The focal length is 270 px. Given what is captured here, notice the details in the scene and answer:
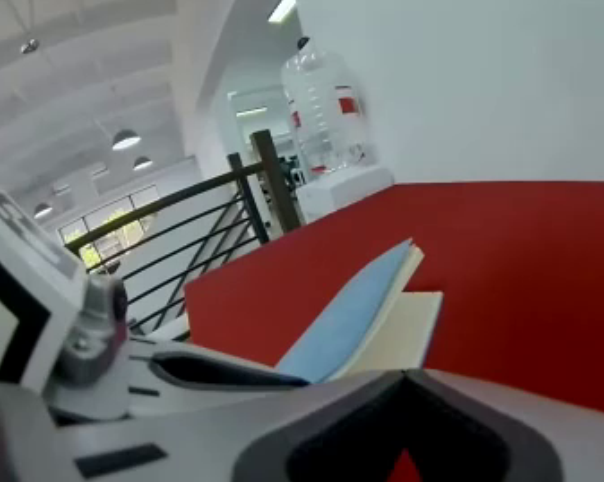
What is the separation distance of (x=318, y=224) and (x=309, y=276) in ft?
1.136

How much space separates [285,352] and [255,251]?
1.649ft

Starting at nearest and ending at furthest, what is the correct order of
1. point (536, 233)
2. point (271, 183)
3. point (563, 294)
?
1. point (563, 294)
2. point (536, 233)
3. point (271, 183)

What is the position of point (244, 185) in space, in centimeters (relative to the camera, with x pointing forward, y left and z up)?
(254.9, 53.3, 50.0)

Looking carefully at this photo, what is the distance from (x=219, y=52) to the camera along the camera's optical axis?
2497 mm

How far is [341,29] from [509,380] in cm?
122.8

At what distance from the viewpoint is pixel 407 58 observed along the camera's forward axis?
2.347 feet

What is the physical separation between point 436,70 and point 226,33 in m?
2.266

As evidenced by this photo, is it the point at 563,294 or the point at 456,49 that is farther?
the point at 456,49

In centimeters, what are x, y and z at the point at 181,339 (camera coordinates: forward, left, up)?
(226.1, 102.8, -79.7)

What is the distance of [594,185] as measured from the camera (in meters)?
0.353

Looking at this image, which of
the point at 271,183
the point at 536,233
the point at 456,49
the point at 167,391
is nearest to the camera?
the point at 167,391

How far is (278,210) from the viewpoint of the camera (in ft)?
8.565

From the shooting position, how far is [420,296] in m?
0.307

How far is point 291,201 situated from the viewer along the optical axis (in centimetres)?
262.7

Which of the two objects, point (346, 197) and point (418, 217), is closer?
point (418, 217)

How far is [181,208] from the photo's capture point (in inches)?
107.72

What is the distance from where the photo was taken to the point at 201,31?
254.7 cm

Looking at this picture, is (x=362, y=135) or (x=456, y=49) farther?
(x=362, y=135)

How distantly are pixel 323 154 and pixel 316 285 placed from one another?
684mm

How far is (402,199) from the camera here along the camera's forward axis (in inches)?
29.99

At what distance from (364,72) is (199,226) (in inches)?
91.73

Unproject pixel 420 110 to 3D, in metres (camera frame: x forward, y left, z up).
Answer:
(0.760, -0.357, 0.431)
